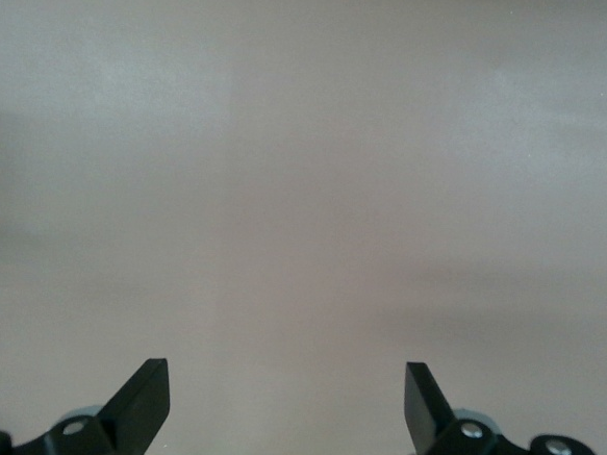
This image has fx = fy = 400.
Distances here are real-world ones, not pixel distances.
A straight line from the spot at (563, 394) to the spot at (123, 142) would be 75 cm long.
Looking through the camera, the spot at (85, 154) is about 57 cm away.
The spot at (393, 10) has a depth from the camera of 52 cm.
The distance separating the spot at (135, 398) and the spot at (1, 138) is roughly 60 cm.
